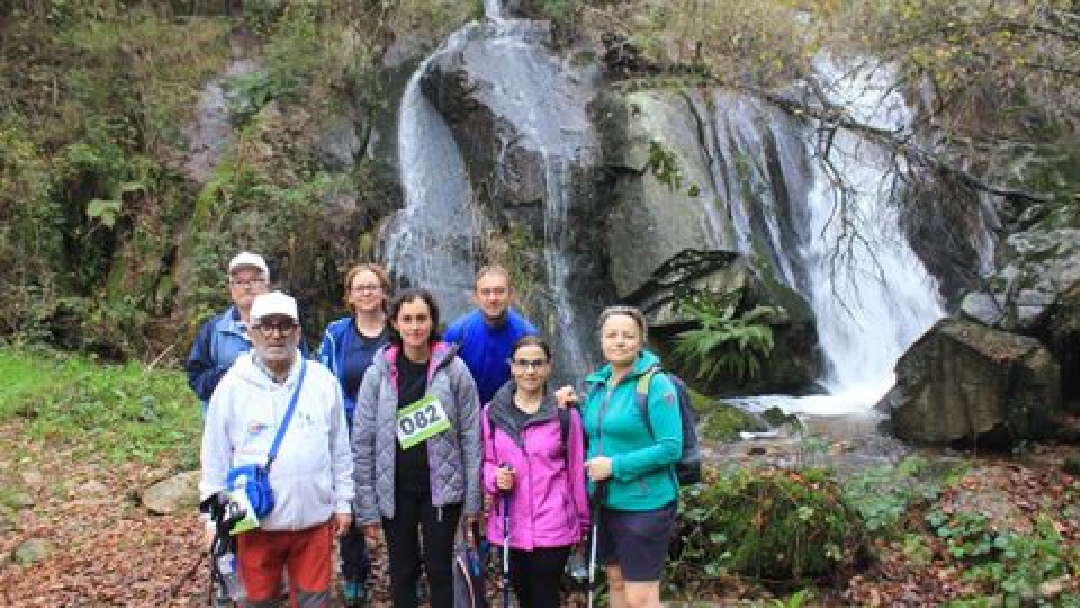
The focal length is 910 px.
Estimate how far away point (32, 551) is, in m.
6.613
